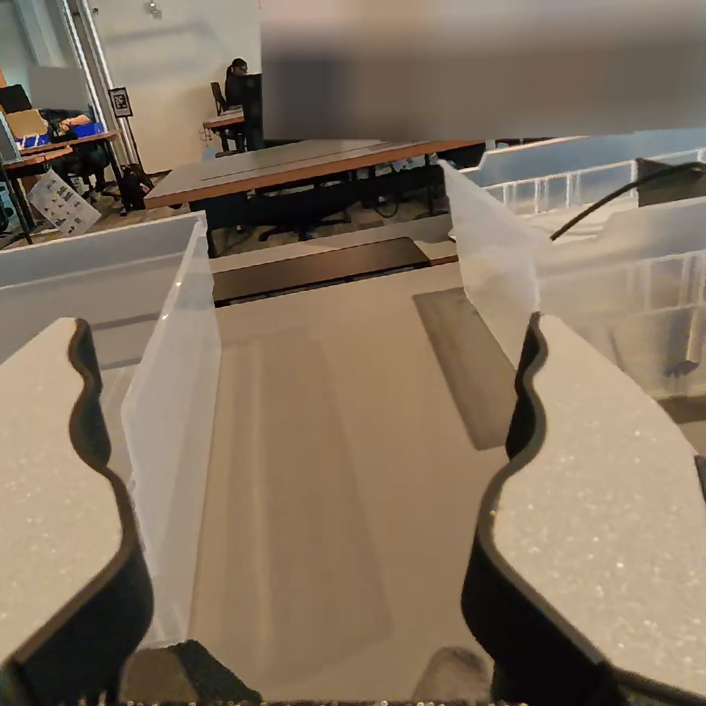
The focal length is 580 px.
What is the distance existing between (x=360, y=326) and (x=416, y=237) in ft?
0.75

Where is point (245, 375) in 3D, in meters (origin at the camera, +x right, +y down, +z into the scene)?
(-0.075, 0.015, 0.394)

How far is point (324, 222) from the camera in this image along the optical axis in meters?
2.84

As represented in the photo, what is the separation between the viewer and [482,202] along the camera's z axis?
1.040 feet

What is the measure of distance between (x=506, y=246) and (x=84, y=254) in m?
0.28

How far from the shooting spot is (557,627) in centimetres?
6.4

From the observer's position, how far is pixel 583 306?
27.0 cm

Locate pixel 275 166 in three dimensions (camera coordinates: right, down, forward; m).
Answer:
(-0.243, -0.573, 1.766)

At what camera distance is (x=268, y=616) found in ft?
0.70

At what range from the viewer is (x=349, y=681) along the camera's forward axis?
18.6cm

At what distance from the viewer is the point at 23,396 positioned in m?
0.09

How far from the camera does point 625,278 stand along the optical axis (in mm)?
264

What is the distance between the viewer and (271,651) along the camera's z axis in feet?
0.65

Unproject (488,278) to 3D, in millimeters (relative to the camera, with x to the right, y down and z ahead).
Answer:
(83, -47, 368)
